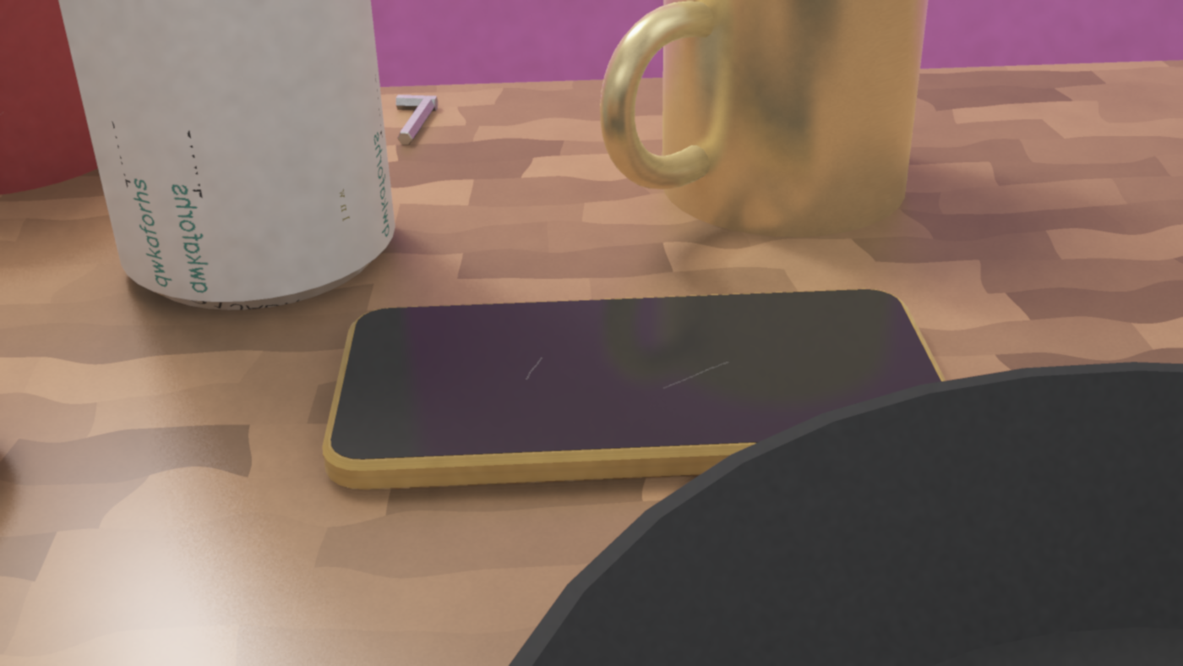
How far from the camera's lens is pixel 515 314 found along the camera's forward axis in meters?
0.33

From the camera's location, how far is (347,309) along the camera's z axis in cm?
35.2

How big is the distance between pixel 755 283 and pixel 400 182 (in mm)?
131

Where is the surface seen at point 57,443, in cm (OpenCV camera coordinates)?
(-12.5, 2.6, 30.0)

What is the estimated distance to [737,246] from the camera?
0.38 m

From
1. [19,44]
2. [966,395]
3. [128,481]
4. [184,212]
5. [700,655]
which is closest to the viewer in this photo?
[700,655]

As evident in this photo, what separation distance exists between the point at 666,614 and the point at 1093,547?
0.09m

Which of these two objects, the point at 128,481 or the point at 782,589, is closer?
the point at 782,589

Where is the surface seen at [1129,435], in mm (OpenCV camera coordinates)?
(99, 19, 236)

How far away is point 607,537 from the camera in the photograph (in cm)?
26.8

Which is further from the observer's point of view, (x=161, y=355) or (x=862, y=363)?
(x=161, y=355)

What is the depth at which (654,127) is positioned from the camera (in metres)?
0.46

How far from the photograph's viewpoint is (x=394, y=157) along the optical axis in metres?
0.44

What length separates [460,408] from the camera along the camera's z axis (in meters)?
0.29

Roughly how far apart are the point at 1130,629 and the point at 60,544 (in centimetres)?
21.4

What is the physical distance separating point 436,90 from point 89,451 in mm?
242

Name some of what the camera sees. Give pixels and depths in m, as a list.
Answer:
- mug (773, 110): 0.365 m
- hex key (418, 116): 0.461 m

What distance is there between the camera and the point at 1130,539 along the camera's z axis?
236 millimetres
